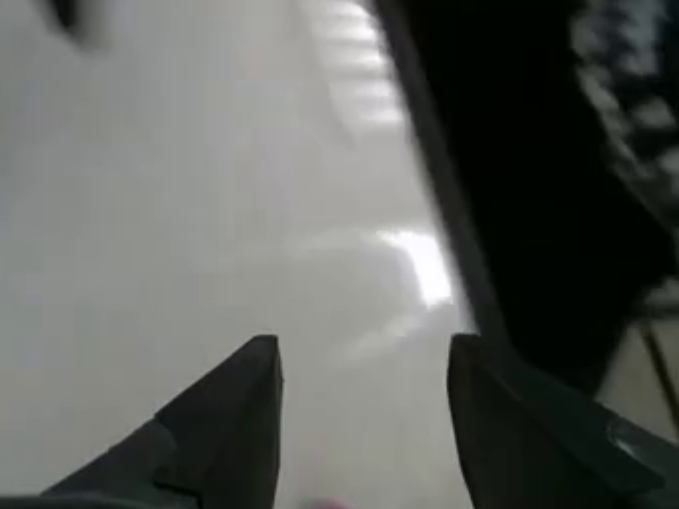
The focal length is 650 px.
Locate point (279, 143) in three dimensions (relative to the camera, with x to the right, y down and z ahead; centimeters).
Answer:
(-2.8, -5.0, 29.2)

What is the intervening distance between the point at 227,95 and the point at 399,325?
130mm

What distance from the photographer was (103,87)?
0.797 feet

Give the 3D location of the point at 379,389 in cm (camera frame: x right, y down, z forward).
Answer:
(1.7, 5.9, 28.3)

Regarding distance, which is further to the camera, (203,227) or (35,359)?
(203,227)

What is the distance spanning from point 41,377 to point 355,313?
136 millimetres

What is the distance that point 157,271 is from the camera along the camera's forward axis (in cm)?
23.4

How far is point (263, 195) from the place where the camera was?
10.89 inches

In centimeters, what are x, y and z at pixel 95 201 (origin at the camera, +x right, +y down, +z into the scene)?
(-8.8, -1.9, 22.7)

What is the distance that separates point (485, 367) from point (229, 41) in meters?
0.237

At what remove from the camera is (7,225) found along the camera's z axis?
0.671ft

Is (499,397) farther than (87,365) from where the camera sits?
No

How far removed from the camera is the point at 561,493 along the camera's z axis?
7.0 cm

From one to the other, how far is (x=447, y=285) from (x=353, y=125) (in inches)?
3.70

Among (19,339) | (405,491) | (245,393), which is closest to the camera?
(245,393)

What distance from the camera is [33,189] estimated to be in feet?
0.703

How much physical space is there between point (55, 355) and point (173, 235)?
0.063 m

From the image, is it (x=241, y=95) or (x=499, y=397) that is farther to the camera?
(x=241, y=95)

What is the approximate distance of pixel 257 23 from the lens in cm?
30.3

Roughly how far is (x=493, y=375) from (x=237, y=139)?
0.209m

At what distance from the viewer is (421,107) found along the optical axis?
36.5 cm

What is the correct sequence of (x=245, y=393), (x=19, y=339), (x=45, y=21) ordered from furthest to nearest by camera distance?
(x=45, y=21)
(x=19, y=339)
(x=245, y=393)

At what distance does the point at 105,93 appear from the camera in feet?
0.796
